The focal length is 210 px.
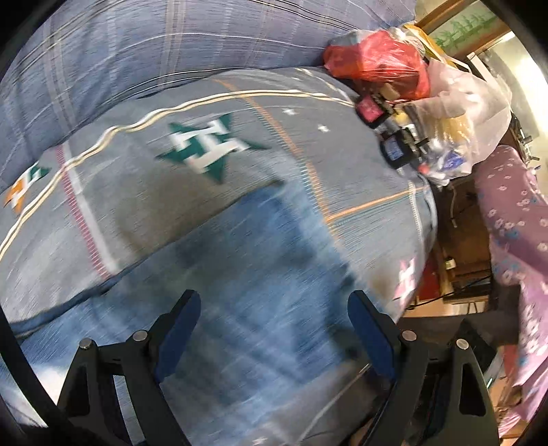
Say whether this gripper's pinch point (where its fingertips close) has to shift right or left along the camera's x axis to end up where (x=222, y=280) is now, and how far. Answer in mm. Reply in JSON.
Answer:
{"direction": "left", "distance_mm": 38}

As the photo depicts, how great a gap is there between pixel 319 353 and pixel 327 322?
0.033 meters

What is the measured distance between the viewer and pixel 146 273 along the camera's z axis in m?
0.134

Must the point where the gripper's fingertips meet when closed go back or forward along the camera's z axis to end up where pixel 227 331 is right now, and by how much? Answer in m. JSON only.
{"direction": "forward", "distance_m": 0.021}

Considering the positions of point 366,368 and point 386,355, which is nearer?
point 386,355

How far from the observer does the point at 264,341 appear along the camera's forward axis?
0.163 metres

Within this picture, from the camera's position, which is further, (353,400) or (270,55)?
(270,55)

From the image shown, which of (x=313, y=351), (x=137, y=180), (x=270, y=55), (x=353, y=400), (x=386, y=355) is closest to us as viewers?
(x=386, y=355)

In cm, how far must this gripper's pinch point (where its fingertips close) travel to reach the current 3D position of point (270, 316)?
5.1

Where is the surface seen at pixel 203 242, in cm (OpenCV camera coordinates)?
(-5.1, 0.5, 14.9)

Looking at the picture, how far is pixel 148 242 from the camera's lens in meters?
0.146

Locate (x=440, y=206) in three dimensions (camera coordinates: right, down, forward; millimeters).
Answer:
(563, -98, 540)

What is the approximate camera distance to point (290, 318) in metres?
0.176

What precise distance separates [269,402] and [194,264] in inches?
5.63

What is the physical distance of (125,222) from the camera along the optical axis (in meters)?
0.143

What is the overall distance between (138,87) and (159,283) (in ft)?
0.839

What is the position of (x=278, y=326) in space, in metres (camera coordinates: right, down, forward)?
(0.005, 0.079, 0.171)

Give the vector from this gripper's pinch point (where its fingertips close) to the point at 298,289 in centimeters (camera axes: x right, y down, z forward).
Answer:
(2.2, 1.3, 5.1)

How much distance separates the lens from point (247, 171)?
0.193 metres

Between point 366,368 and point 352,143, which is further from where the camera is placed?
point 352,143

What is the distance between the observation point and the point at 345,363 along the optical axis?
203 mm

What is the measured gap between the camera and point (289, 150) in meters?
0.224

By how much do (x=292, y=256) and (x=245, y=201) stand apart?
6.1 cm

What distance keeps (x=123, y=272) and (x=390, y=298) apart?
0.323 m

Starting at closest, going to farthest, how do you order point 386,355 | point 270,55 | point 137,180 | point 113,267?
point 386,355 < point 113,267 < point 137,180 < point 270,55

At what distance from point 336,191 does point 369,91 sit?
0.863ft

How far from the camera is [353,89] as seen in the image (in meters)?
0.353
